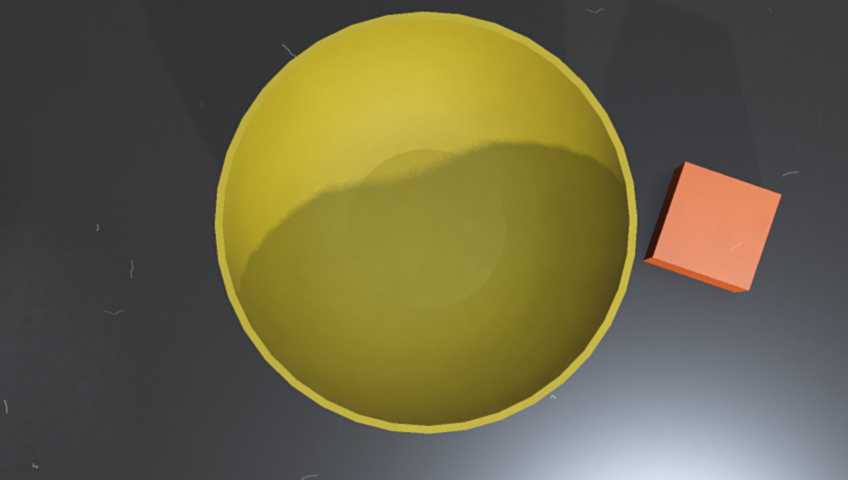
is the cube at (712,227) further away than 10 inches from cam
a) No
b) Yes
b)
What distance is the bowl at (426,222) from the camera at?
a) 37.8 inches
b) 25.3 inches
a)
What distance is point (306,174) from the camera at?
a) 218.5 inches
b) 37.5 inches
c) 121.4 inches
d) 67.4 inches
b)
How far would I have to move to get from the bowl at (426,222) to the cube at (712,227) in a straight line?
a) 9.0 inches
b) 4.8 inches
c) 2.6 inches
d) 16.6 inches
b)
What's the depth of point (127,260) in this frame?
a) 22.4 inches
b) 37.9 inches
c) 13.2 inches
d) 7.8 inches
b)
what's the real distance point (422,458) to point (127,260)
a) 3.6 inches
b) 2.2 inches
c) 6.0 inches
c)
Is point (422,458) nearer than 30 inches to the camera or not?
a) Yes
b) No
b)
